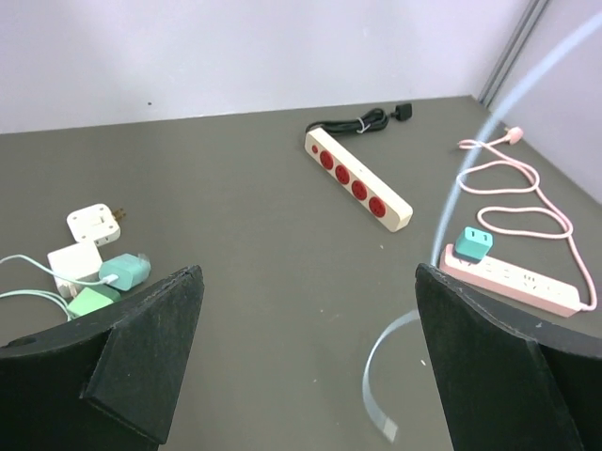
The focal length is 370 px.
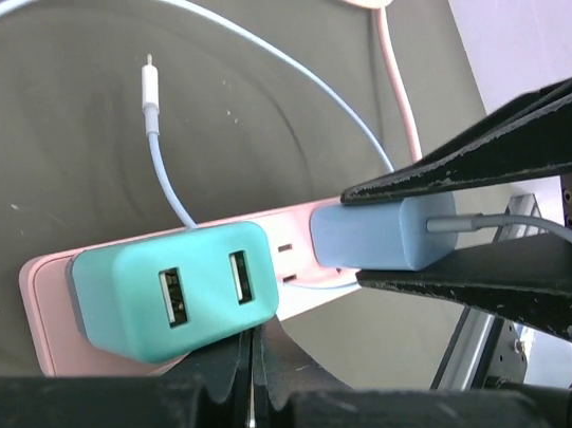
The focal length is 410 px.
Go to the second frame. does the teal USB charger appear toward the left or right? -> left
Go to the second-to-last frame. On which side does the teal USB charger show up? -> left
